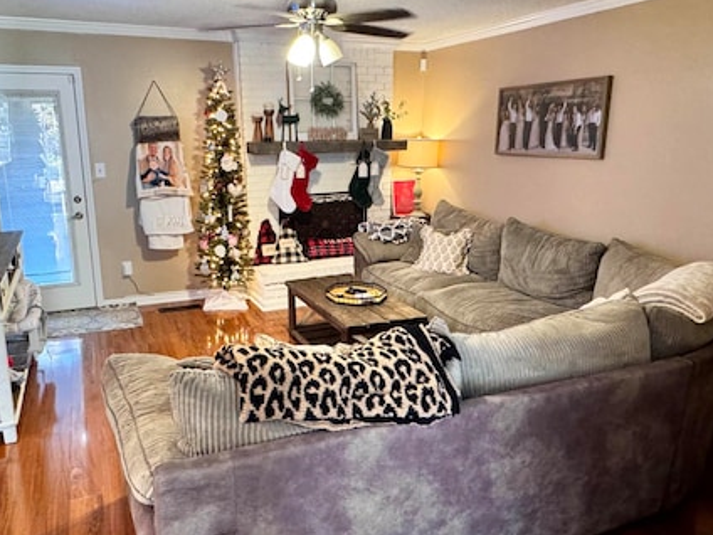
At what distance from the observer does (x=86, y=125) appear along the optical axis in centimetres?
446

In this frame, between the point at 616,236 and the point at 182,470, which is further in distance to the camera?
the point at 616,236

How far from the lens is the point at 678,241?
3433 millimetres

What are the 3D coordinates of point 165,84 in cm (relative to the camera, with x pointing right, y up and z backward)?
(-166, 158, -467)

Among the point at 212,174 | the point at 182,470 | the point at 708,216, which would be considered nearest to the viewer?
the point at 182,470

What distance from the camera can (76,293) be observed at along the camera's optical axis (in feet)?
15.5

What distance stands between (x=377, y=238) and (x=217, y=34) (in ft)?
7.38

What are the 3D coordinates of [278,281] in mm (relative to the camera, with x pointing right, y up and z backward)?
(-703, -127, -4855)

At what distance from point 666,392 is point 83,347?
3.68 meters

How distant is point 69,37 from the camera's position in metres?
4.28

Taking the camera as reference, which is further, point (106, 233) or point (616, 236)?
point (106, 233)

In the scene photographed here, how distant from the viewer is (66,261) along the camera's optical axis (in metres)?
4.65

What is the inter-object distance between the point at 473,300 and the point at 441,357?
205 cm

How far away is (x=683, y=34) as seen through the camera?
3318mm

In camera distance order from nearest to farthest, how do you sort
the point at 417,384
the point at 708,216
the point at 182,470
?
the point at 182,470 → the point at 417,384 → the point at 708,216

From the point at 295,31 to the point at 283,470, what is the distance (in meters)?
4.19

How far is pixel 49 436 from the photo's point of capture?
2797 millimetres

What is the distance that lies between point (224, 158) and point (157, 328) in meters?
1.54

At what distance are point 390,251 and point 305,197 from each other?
1.01 meters

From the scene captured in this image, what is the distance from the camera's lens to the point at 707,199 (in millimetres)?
3266

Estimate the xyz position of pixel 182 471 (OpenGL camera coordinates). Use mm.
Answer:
(-444, -518, -1368)

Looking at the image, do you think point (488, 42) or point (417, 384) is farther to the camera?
point (488, 42)

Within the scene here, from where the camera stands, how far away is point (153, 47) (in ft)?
15.0
